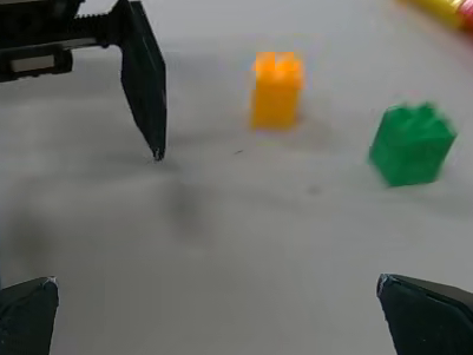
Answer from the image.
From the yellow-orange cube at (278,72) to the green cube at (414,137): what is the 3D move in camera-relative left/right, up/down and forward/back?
7 cm to the right; 5 cm down; 3 cm back
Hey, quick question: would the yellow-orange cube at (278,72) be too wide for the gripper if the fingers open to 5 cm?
No
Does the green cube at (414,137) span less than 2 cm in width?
No
